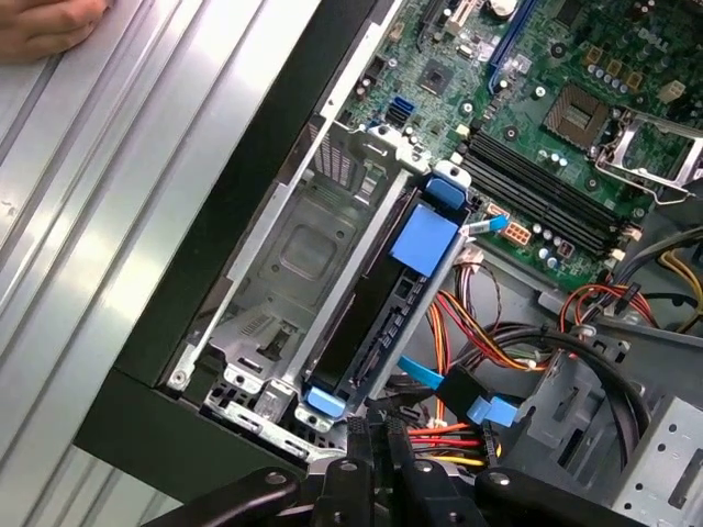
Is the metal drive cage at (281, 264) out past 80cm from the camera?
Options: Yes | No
No
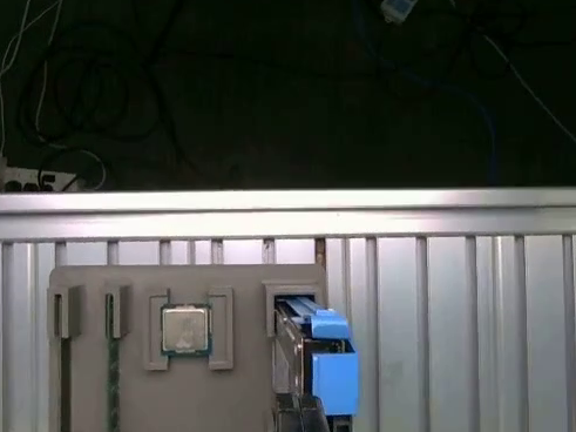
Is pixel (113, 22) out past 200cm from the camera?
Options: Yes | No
No
